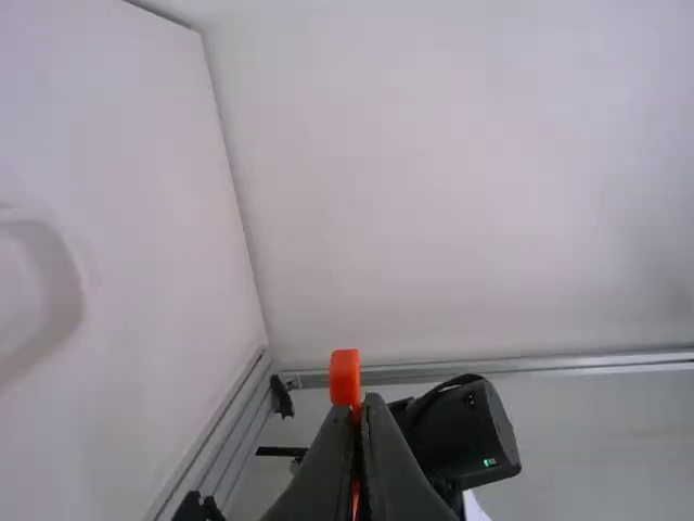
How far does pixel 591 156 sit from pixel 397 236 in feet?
1.34

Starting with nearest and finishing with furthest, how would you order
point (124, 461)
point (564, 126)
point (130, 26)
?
point (124, 461) → point (130, 26) → point (564, 126)

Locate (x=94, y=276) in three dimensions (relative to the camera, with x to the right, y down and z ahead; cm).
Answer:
(-31.6, 1.4, 50.8)

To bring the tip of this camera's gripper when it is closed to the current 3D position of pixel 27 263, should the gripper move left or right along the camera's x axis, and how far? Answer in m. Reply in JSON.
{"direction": "left", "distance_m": 0.327}

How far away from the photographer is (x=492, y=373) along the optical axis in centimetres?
94.2

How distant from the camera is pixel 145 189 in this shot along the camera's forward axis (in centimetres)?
62.5

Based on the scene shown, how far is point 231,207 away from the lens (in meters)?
0.91

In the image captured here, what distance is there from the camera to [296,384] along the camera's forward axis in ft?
3.32

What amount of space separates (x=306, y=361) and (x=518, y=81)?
75.8 centimetres

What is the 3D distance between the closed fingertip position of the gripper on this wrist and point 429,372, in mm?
917

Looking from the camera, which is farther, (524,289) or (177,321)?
(524,289)

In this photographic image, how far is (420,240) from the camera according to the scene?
35.85 inches

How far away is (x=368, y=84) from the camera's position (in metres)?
0.83

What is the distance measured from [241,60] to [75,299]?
2.017ft

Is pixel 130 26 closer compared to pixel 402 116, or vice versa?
pixel 130 26

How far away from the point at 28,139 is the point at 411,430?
0.48 meters

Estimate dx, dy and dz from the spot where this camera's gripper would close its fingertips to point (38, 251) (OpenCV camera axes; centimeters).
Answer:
(-31.6, -4.8, 32.1)

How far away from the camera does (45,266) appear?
423mm

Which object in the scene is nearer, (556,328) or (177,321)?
(177,321)

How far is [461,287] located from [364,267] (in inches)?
8.52

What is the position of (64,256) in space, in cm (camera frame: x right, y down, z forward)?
(-29.5, -0.8, 42.4)

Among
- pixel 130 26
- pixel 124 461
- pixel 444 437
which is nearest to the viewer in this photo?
pixel 444 437

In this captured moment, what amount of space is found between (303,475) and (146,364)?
0.61m

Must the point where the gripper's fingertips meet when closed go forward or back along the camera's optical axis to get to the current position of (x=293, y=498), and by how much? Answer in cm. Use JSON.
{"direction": "back", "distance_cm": 3.9}

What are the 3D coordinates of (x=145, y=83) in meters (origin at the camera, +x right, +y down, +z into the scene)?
(-0.325, -0.281, 0.649)

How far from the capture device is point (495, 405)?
272mm

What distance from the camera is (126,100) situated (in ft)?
1.97
